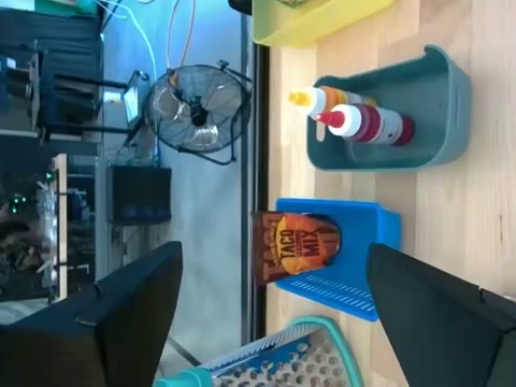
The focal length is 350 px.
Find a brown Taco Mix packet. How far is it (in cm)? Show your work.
Position in the image: (297, 246)
Endpoints: (296, 213), (296, 274)
Apparent span = 274 - 213 = 61 px
Actual span: about 7.0 cm
Distance from the camera = focal length * actual span / apparent span = 350 * 7.0 / 61 = 40.2 cm
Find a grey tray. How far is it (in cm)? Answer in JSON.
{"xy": [436, 108], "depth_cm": 33.1}
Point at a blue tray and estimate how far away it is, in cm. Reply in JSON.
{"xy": [345, 258], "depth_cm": 42.3}
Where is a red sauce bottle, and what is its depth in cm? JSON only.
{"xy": [373, 123], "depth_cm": 31.2}
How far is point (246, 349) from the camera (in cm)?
41.5
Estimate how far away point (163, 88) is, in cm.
176.3
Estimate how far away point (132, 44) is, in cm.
364.3
